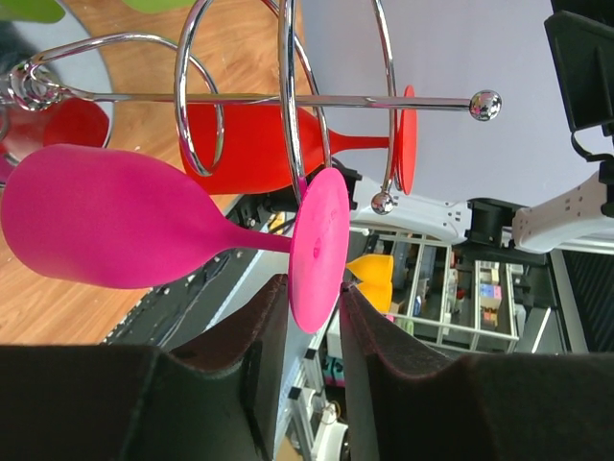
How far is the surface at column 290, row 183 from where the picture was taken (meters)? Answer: roughly 0.300 meters
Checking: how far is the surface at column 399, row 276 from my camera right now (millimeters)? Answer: roughly 4212 millimeters
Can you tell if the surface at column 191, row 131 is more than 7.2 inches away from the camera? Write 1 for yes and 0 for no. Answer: 1
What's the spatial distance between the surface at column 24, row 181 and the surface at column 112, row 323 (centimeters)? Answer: roughly 21.2 centimeters
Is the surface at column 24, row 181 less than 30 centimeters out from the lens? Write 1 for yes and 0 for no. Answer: 1
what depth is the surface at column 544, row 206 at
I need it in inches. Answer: roughly 20.2 inches
